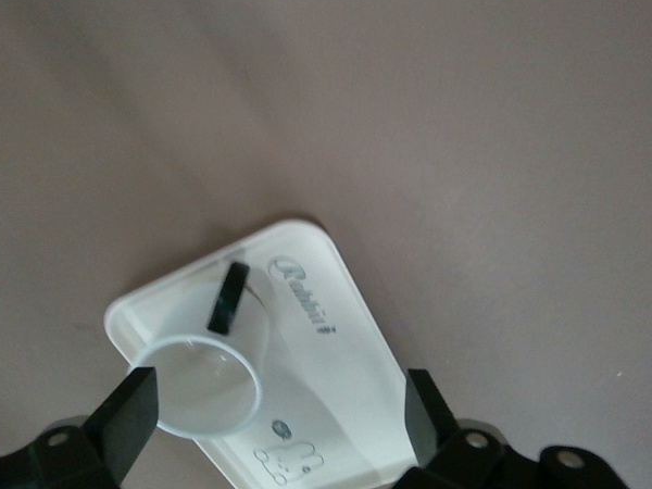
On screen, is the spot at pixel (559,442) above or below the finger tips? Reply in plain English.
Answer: The spot at pixel (559,442) appears below the finger tips in the photo.
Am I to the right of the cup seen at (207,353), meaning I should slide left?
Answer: yes
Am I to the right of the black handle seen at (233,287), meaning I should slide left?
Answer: yes
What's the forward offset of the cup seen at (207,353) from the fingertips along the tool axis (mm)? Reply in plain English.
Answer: Ignoring sideways offset, the cup seen at (207,353) is ahead of the fingertips along the tool axis by 205 mm.
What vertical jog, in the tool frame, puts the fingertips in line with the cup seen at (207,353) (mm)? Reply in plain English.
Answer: The TCP, moving up or down in the gripper's own frame to center on the cup seen at (207,353), needs to go 64 mm down.
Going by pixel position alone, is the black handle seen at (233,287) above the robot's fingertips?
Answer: Yes.
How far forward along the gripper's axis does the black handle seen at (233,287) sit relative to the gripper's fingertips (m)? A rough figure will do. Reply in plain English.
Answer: Ignoring sideways offset, the black handle seen at (233,287) is ahead of the fingertips along the tool axis by 0.13 m.
